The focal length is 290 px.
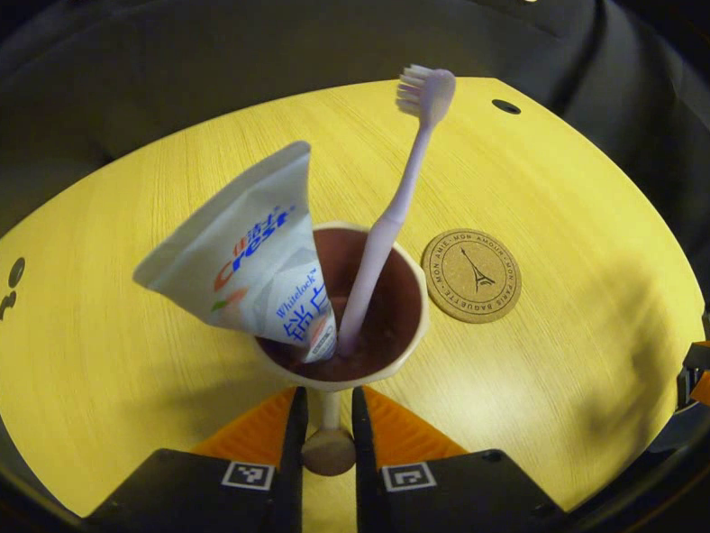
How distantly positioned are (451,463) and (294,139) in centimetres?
34.6

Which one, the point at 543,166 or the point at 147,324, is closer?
the point at 147,324

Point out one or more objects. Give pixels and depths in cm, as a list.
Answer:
- toothbrush [401, 204]: 11.9 cm

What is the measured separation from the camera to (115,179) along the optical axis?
26.0 cm

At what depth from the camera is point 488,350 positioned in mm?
192

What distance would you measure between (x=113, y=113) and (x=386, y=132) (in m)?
0.342

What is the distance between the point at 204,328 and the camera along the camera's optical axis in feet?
0.615

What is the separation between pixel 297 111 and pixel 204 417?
39.3 cm

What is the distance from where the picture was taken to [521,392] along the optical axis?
0.575 feet

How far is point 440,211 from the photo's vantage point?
25.1 cm

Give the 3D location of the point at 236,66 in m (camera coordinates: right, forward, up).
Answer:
(-0.135, 0.245, 0.274)

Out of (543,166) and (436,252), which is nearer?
(436,252)

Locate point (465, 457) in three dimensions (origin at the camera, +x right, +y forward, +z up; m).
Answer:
(0.037, 0.069, -0.069)

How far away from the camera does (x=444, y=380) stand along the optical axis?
0.181 metres

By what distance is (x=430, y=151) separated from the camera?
29.2cm

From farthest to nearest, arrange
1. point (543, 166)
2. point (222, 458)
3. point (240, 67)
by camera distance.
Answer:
point (543, 166)
point (240, 67)
point (222, 458)

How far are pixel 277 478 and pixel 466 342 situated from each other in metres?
0.169

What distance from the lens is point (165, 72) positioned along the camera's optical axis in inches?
7.83
